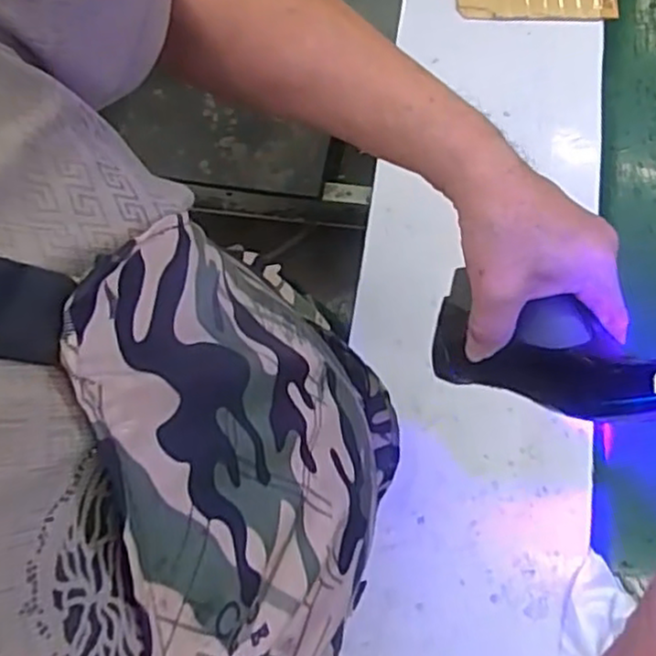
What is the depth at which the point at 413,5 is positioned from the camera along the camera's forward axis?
0.791 m

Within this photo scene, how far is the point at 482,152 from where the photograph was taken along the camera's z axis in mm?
369

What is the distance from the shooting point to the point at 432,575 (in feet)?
2.174

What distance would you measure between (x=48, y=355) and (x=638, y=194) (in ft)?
2.360

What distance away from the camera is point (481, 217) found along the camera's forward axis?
36.9 cm

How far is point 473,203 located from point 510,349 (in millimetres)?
93

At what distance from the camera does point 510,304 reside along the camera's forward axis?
0.377 m

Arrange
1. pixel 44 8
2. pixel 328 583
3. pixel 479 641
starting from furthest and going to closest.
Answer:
pixel 479 641
pixel 328 583
pixel 44 8

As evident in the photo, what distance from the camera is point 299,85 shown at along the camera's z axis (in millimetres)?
376

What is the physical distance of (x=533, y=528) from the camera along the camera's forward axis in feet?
2.146

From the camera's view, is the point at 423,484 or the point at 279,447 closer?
the point at 279,447

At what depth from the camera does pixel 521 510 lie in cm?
65.9

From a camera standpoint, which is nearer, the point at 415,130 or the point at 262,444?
the point at 262,444

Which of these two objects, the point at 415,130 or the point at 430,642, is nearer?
the point at 415,130

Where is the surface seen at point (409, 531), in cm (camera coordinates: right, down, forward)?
(8.0, 18.0, 67.1)

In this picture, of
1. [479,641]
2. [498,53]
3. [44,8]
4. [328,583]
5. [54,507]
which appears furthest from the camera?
[498,53]

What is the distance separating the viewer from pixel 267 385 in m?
0.317

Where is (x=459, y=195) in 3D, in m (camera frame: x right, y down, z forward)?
(0.075, -0.076, 0.379)

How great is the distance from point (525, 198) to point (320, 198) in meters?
0.967

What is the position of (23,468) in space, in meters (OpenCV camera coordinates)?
(-0.080, 0.035, 0.210)

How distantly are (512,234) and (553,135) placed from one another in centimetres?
48.5

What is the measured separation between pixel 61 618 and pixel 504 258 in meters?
0.250

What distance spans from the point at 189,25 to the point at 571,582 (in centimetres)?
55.6
